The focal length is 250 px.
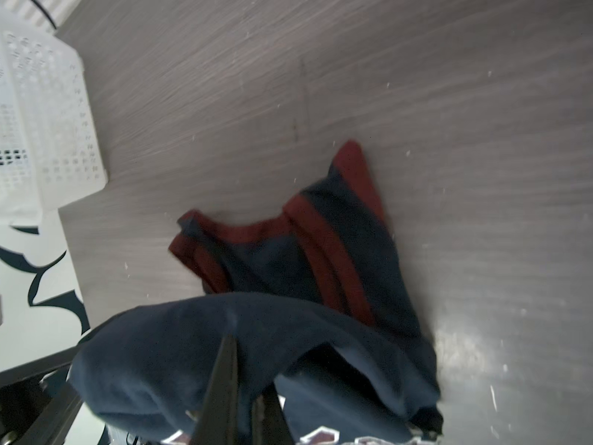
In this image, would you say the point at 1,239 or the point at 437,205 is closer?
the point at 437,205

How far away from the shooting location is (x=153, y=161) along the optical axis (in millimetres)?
317

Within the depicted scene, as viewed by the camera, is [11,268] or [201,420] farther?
[11,268]

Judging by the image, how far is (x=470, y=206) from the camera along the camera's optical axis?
0.179m

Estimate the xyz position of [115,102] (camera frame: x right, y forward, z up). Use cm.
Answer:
(-26.3, 32.7, 16.4)

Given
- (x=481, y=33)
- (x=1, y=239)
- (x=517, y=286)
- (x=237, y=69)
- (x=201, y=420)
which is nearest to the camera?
(x=201, y=420)

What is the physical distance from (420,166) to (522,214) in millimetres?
61

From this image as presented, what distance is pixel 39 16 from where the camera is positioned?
331 mm

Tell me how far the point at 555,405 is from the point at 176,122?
0.392 metres

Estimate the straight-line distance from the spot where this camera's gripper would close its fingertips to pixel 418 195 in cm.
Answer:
15.5

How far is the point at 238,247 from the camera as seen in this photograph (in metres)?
0.265

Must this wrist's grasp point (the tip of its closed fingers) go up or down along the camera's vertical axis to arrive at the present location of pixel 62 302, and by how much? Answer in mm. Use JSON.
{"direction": "down", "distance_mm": 134}

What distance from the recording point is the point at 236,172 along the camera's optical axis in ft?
0.845

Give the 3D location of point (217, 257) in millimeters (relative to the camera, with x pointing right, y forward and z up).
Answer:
(-90, 268, -37)

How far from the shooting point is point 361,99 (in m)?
0.192

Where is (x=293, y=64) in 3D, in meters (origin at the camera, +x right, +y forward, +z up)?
(-0.004, 0.207, 0.122)

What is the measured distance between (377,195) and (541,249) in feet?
0.311

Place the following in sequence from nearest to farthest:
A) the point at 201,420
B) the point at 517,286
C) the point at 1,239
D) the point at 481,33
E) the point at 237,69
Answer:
1. the point at 201,420
2. the point at 481,33
3. the point at 517,286
4. the point at 237,69
5. the point at 1,239

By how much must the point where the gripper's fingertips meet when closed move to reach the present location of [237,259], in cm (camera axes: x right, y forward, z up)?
(-5.2, 17.3, 1.3)

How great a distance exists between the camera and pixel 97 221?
0.430 metres

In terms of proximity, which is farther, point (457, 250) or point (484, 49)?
point (457, 250)

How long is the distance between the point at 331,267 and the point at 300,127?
0.116m

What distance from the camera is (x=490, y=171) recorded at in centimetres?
17.1

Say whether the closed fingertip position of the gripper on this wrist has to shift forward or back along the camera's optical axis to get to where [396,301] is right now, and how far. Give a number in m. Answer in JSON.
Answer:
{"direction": "forward", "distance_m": 0.115}

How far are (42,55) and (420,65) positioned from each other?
439mm

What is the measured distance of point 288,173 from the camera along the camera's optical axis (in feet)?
0.759

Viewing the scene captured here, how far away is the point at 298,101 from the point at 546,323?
0.720ft
